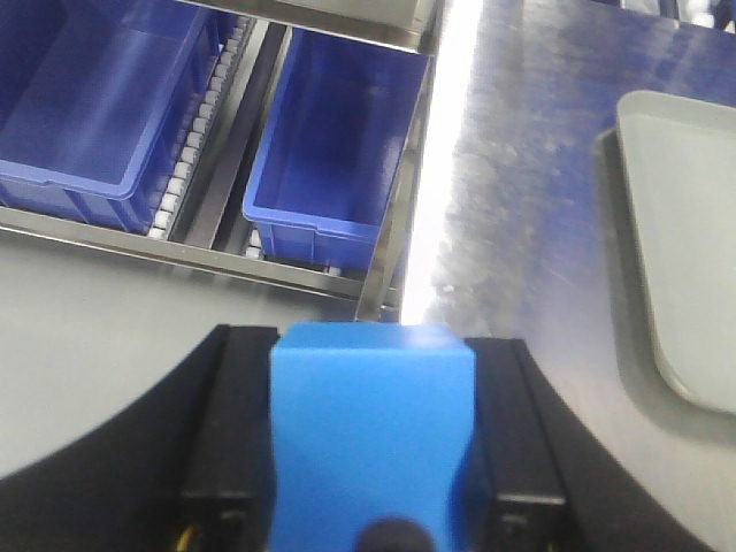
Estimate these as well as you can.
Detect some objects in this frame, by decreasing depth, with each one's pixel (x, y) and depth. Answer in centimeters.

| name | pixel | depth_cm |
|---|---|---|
| blue plastic bin | [328, 156] | 102.8 |
| blue plastic bin | [99, 98] | 102.7 |
| gray plastic tray | [679, 153] | 40.2 |

